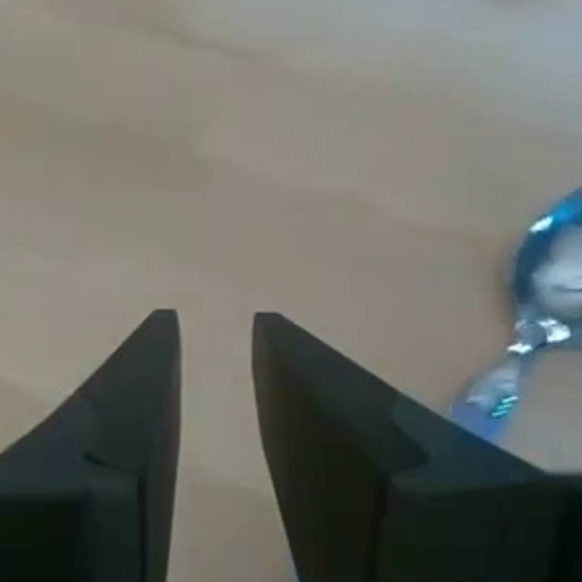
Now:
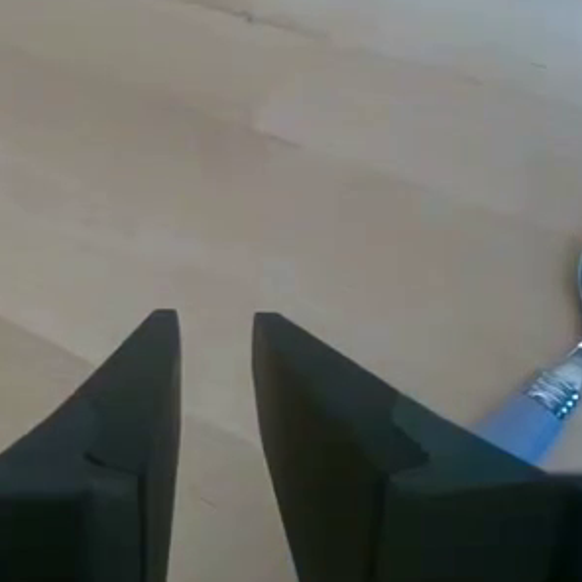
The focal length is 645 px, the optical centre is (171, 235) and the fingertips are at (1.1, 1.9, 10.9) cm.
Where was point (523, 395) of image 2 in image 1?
[461, 400]
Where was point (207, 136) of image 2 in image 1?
[149, 161]
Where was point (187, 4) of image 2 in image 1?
[128, 33]
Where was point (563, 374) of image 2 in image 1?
[497, 377]
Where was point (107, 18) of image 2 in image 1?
[49, 49]
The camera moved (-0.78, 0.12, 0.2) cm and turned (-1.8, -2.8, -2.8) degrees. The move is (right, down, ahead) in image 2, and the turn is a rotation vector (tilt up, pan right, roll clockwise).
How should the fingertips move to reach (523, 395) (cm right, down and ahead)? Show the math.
Match in image 1: (461, 400)
Lens distortion: small
With the camera's turn undone = (461, 400) rotated by (1.8, 2.8, 2.8) degrees = (489, 397)
Shift in x = 489 - 523 = -34 px
Pixels from centre = 489 - 171 = 318 px
Depth = (focal length * move right - pixels from centre * move ahead) / shift = (645 * (-0.78) - 318 * 0.2) / (-34) = (-503.1 - 63.6) / (-34) = -566.7 / (-34) = 16.7 cm
Right of the camera = (x - centre x) * depth / focal length = (523 - 171) * 16.7 / 645 = 9.1 cm
Down from the camera = (y - centre y) * depth / focal length = (395 - 235) * 16.7 / 645 = 4.1 cm
From the fingertips = (right, down, depth) - fingertips = (9.1, 4.1, 16.7) - (1.1, 1.9, 10.9) = (8.0, 2.2, 5.8) cm
Between the fingers? no
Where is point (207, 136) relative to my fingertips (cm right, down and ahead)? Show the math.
Match in image 1: (149, 161)
Lens distortion: small
With the camera's turn undone = (149, 161) rotated by (1.8, 2.8, 2.8) degrees = (185, 140)
Shift in x = 185 - 207 = -22 px
Pixels from centre = 185 - 171 = 14 px
Depth = (focal length * move right - pixels from centre * move ahead) / shift = (645 * (-0.78) - 14 * 0.2) / (-22) = (-503.1 - 2.8) / (-22) = -505.9 / (-22) = 23.0 cm
Right of the camera = (x - centre x) * depth / focal length = (207 - 171) * 23.0 / 645 = 1.3 cm
Down from the camera = (y - centre y) * depth / focal length = (136 - 235) * 23.0 / 645 = -3.5 cm
From the fingertips = (right, down, depth) - fingertips = (1.3, -3.5, 23.0) - (1.1, 1.9, 10.9) = (0.2, -5.4, 12.1) cm
Between the fingers? no
